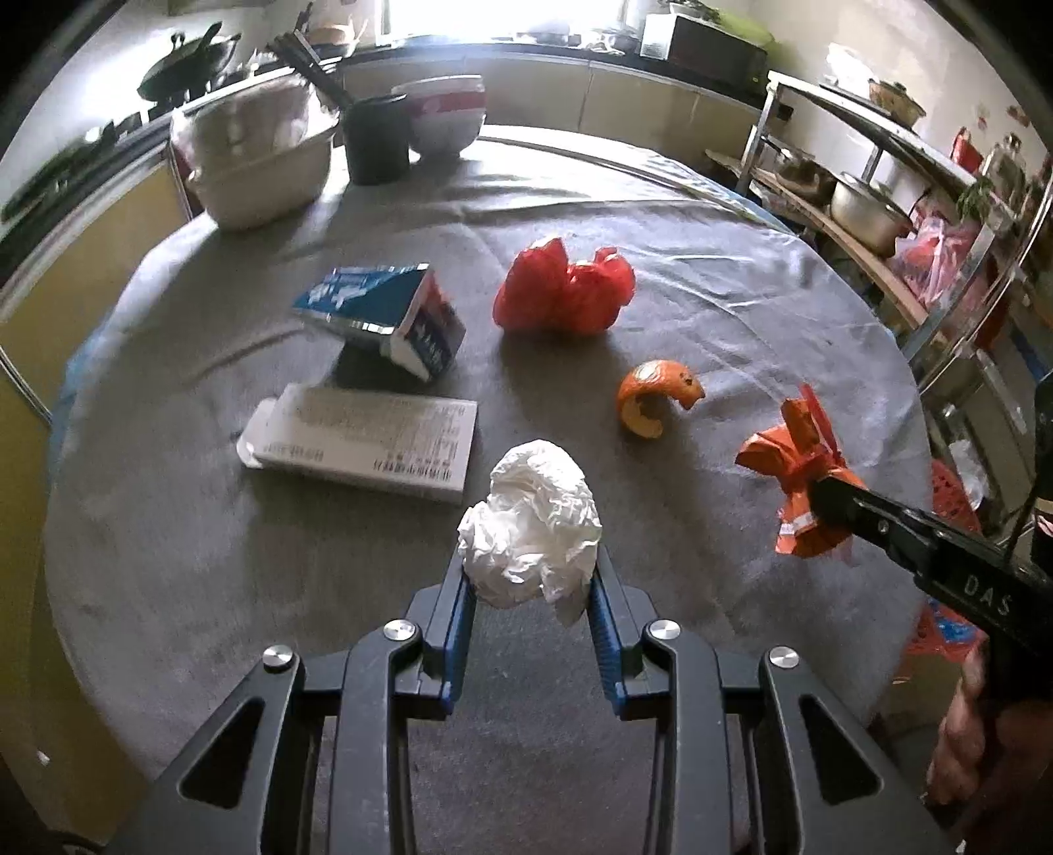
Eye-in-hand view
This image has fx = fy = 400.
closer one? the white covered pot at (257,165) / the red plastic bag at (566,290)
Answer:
the red plastic bag
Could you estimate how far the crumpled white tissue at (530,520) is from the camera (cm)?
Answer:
It's 10.6 cm away.
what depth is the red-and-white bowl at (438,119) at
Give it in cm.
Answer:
The camera is 34.0 cm from the red-and-white bowl at (438,119).
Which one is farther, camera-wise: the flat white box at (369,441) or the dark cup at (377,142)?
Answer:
The dark cup is further away.
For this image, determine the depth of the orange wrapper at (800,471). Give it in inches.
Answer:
Roughly 6.0 in from the viewpoint.
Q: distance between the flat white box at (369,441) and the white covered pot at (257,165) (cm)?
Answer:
About 33.1 cm, straight-line.
